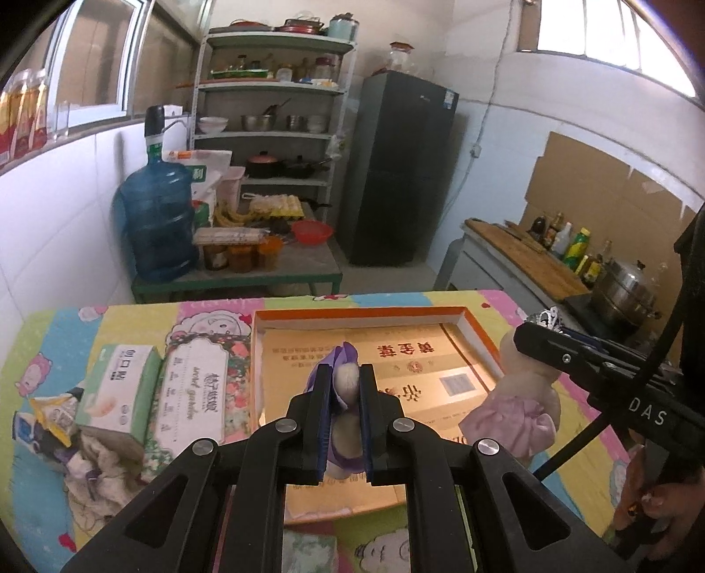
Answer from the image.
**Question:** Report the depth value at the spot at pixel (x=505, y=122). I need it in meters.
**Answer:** 1.283 meters.

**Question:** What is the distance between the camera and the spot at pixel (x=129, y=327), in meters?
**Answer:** 0.277 meters.

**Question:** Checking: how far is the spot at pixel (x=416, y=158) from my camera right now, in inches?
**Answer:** 66.2 inches.

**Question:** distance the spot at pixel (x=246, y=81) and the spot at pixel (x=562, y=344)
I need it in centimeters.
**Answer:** 192.4 centimeters.

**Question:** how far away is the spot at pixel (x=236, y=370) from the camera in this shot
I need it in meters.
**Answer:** 0.211 meters.

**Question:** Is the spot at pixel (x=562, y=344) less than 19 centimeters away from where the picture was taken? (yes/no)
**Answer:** Yes.

